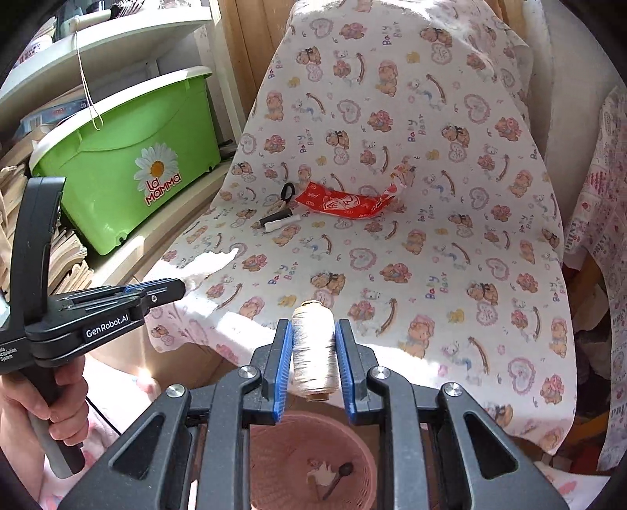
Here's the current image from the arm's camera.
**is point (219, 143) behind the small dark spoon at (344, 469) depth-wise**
Yep.

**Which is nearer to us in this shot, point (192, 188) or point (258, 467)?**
Point (258, 467).

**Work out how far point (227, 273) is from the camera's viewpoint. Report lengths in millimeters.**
~288 mm.

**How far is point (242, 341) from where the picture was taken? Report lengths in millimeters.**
~215 mm.

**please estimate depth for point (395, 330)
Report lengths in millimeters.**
~197 mm.

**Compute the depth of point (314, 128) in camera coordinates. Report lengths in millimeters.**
~315 mm.

